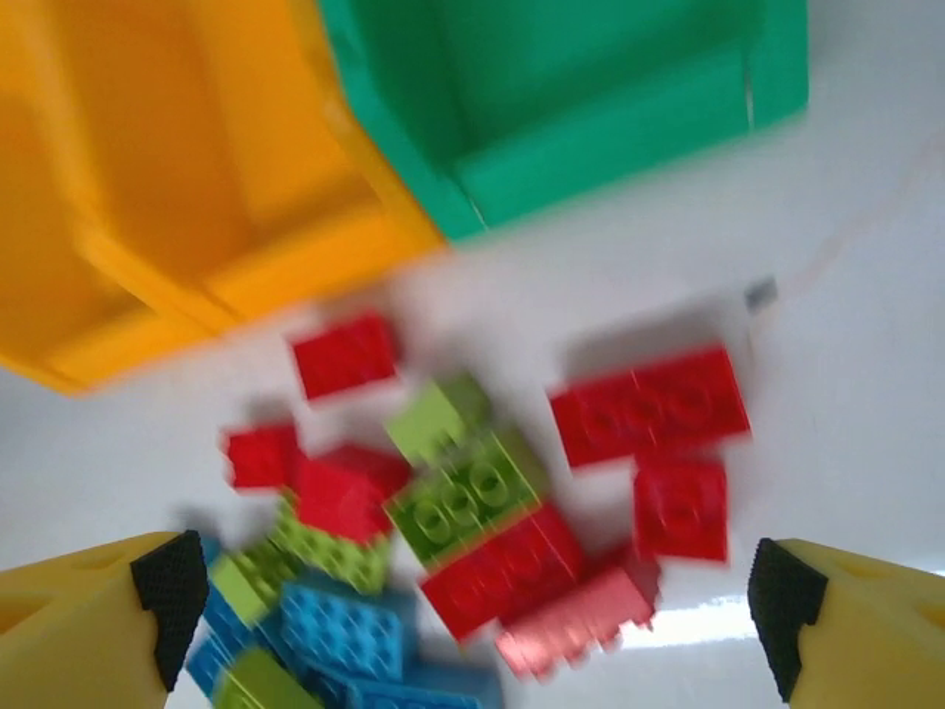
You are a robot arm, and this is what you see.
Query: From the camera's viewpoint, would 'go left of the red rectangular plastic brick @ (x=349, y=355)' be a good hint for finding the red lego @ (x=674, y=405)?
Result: No.
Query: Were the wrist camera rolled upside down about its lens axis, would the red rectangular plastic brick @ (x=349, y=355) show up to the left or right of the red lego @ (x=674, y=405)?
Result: Right.
